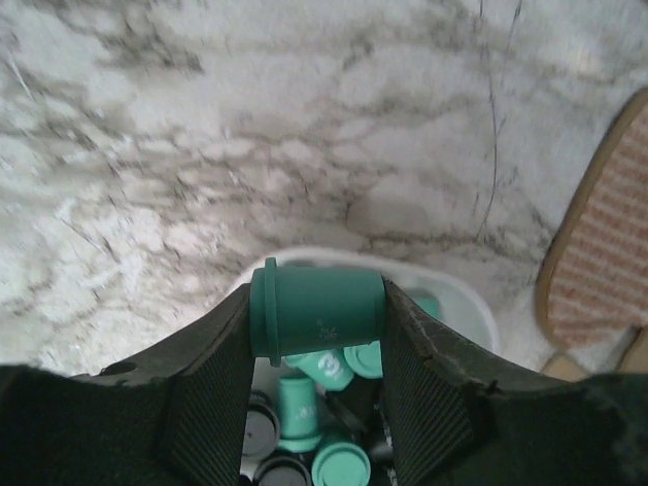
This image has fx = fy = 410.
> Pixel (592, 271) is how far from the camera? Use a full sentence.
Pixel (592, 271) appears at a camera distance of 293 mm.
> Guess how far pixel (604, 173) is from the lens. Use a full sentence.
The camera is separated from pixel (604, 173) by 300 mm.
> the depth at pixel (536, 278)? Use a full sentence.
Pixel (536, 278) has a depth from the camera of 303 mm.
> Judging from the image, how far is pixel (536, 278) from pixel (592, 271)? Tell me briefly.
Straight-line distance, pixel (536, 278) to pixel (592, 271): 39 mm.
